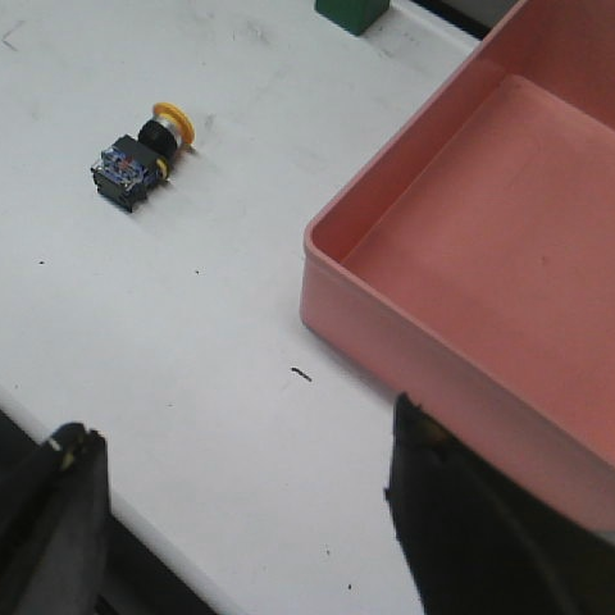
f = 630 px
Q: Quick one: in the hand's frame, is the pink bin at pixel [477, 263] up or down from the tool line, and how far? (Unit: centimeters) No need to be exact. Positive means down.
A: 7
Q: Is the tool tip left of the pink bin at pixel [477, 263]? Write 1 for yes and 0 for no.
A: 1
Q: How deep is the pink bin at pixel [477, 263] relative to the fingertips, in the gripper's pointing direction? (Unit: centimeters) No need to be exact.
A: 33
